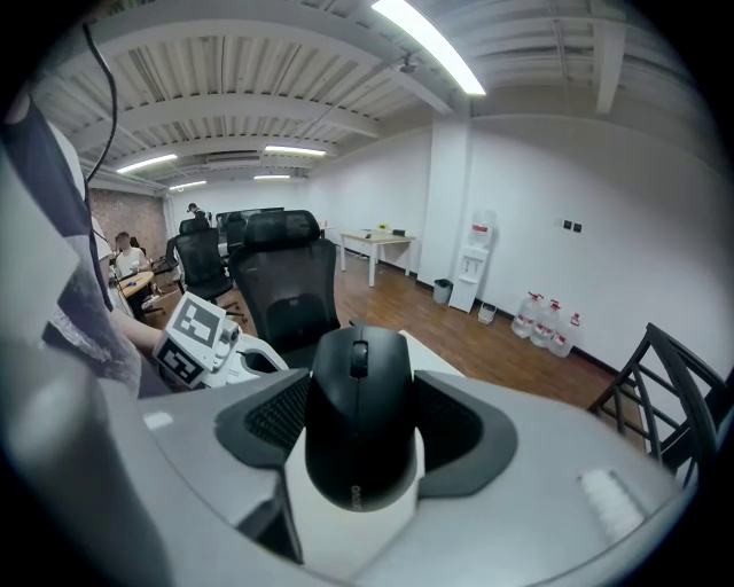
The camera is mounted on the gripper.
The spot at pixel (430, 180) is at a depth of 7.0 feet.
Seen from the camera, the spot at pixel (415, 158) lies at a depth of 7.9 feet.
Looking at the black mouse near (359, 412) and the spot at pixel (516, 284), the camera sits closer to the black mouse near (359, 412).
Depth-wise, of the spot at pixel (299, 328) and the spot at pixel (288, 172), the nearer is the spot at pixel (299, 328).
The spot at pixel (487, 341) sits 5.2 feet from the camera.
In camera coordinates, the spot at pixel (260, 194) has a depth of 16.6 feet.
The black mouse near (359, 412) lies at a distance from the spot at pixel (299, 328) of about 2.9 feet.
